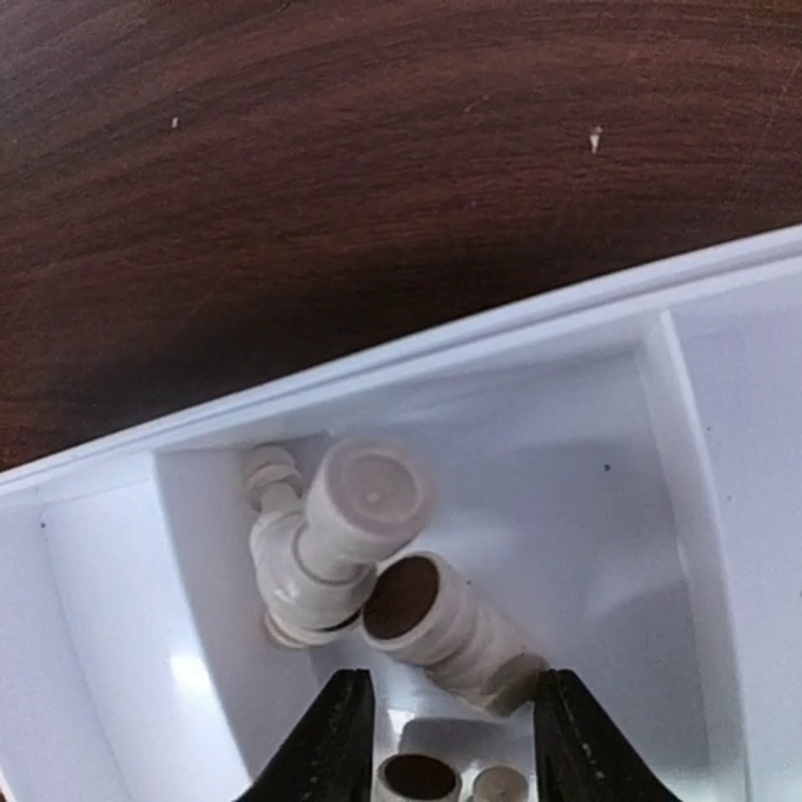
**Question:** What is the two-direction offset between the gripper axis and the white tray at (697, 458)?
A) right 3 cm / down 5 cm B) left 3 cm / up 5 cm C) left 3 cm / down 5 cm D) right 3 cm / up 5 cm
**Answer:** D) right 3 cm / up 5 cm

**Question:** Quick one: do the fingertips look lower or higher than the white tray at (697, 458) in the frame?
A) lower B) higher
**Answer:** A) lower

